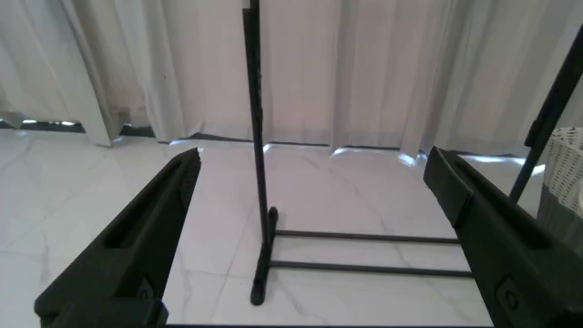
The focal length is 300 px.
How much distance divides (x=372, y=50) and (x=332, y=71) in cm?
19.6

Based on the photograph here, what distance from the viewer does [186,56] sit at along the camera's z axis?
1.431 meters

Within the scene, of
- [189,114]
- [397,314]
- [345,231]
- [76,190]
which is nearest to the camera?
[397,314]

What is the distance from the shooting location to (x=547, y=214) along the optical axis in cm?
80.1

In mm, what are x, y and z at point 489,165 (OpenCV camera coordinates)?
(1010, -3, 1488)

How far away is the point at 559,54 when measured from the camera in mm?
1246

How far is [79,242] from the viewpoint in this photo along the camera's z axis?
40.35 inches

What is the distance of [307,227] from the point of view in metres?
1.103

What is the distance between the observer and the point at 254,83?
663 millimetres

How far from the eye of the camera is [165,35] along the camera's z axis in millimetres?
1359

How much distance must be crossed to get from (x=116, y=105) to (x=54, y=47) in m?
0.377

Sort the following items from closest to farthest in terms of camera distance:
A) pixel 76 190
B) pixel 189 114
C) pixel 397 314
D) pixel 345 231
pixel 397 314 → pixel 345 231 → pixel 76 190 → pixel 189 114

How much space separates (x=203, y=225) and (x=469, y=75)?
130.8 cm

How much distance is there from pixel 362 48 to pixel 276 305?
1.118 meters

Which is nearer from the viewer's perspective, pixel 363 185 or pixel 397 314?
pixel 397 314

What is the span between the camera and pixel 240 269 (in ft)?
3.067

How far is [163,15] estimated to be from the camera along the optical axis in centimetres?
131.7

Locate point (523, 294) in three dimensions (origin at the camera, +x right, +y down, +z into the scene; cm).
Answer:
(9.8, 5.4, 12.3)

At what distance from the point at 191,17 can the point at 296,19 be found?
18.90 inches

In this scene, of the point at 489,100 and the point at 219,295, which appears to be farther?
the point at 489,100

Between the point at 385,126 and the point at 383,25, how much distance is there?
0.488 m

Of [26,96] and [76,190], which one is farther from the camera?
[26,96]

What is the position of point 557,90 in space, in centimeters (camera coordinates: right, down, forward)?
(61.3, -17.3, 67.1)
